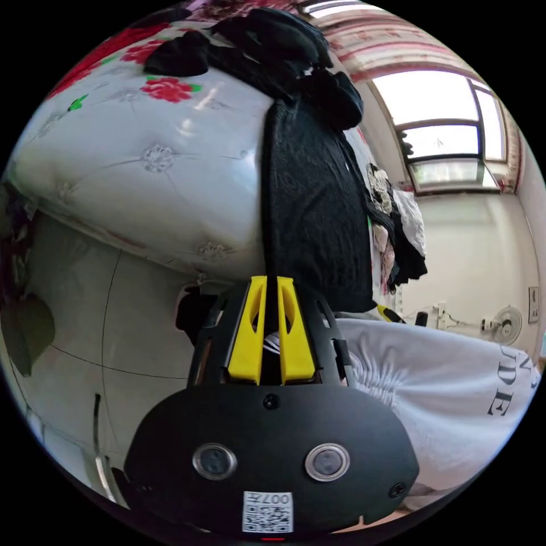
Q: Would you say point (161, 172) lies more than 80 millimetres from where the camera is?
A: yep
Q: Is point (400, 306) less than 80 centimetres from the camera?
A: nope
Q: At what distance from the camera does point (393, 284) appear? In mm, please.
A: around 1183 millimetres
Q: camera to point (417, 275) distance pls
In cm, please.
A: around 101.5 centimetres
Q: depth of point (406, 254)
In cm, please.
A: around 102.2 centimetres
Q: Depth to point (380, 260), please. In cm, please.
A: around 86.7 centimetres
